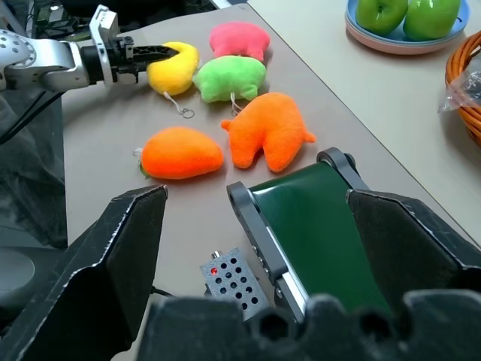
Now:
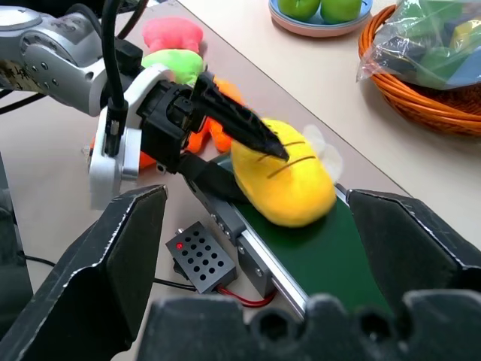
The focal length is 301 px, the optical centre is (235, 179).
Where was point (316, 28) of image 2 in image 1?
[396, 45]
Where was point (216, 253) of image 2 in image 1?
[251, 287]
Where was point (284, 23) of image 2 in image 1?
[360, 37]
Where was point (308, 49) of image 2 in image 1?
[383, 66]
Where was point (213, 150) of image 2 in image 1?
[264, 169]
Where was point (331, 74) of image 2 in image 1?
[406, 98]
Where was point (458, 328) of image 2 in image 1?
on the gripper
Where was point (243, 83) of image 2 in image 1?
[306, 98]
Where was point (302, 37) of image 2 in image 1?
[378, 52]
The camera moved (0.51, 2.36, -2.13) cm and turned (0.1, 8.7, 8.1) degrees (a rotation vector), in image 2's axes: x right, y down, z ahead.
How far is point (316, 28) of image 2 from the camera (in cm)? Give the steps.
Match in image 1: (396, 45)
Lens distortion: small
Corrected for the turn = (396, 45) rotated by (-0.1, -8.7, -8.1) degrees = (323, 37)
Shift in y = 37 - 28 = 9 px, too small to triangulate
Depth by eye ≈ 50.2 cm
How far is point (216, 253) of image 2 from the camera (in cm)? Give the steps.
Match in image 1: (251, 287)
Lens distortion: small
Corrected for the turn = (251, 287) rotated by (-0.1, -8.7, -8.1) degrees = (220, 287)
Shift in y = 287 - 253 = 34 px
Pixels from centre = 287 - 179 = 108 px
Depth = (focal length * move down - pixels from centre * move ahead) / shift = (301 * 2.36 - 108 * (-2.13)) / 34 = (710.36 - (-230.04)) / 34 = 940.4 / 34 = 27.7 cm
